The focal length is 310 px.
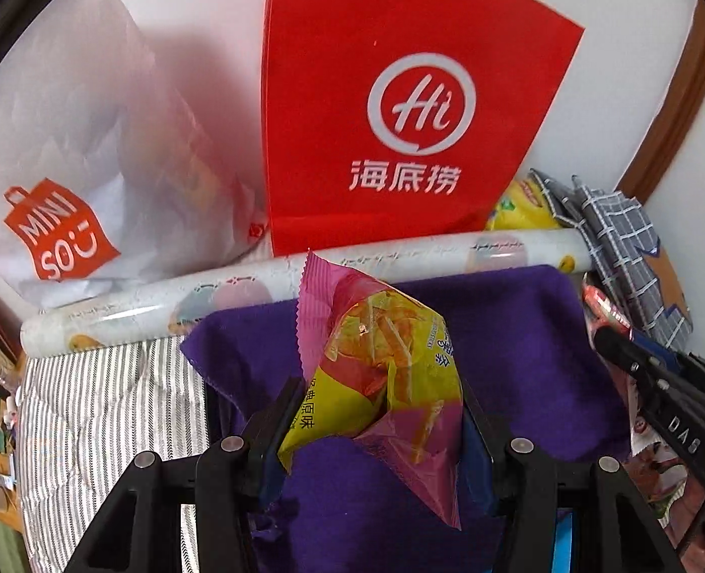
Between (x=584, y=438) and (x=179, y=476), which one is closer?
(x=179, y=476)

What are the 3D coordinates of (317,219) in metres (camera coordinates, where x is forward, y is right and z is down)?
(0.259, -0.030, -0.057)

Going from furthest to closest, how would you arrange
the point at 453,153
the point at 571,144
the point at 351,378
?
the point at 571,144
the point at 453,153
the point at 351,378

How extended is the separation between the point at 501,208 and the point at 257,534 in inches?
14.62

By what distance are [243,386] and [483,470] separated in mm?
167

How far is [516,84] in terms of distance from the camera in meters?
0.178

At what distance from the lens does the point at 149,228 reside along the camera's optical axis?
0.178 metres

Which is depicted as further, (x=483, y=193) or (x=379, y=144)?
(x=483, y=193)

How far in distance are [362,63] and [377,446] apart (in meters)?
0.209

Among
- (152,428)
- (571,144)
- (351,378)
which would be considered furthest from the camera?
(571,144)

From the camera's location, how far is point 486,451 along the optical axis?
0.219ft

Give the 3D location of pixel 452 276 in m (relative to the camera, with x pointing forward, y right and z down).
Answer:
(0.251, 0.084, -0.009)

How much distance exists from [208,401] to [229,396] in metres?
0.014

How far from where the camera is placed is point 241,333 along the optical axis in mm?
206

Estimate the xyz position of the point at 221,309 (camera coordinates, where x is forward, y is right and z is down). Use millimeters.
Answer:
(202, -91, 15)

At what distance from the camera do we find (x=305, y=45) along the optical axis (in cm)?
14.5

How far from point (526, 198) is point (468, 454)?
370 millimetres

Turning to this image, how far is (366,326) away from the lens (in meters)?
0.101

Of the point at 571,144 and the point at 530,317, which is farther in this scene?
the point at 571,144

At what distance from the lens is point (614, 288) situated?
0.937 ft

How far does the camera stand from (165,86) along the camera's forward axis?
157mm

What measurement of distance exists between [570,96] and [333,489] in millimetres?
531

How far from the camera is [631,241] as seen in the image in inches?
13.49
